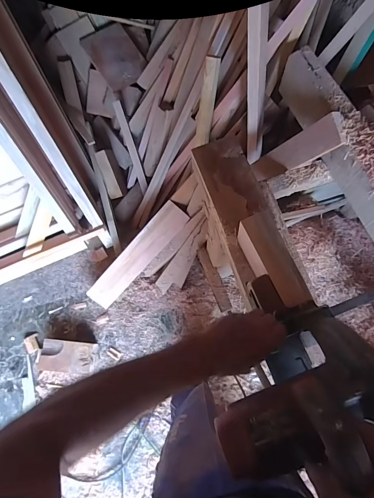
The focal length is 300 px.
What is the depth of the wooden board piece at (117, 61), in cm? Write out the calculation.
Edge pixels: (98, 30), (134, 83)
True span ≈ 28.5 cm
Span in pixels = sqrt((134 - 98)^2 + (83 - 30)^2) = 64 px
Depth = focal length * true span / span in pixels = 300 * 28.5 / 64 = 133.6 cm
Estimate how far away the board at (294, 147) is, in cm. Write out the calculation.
Edge pixels: (256, 178), (342, 124)
True span ≈ 26.8 cm
Span in pixels = sqrt((342 - 256)^2 + (178 - 124)^2) = 102 px
Depth = focal length * true span / span in pixels = 300 * 26.8 / 102 = 78.8 cm
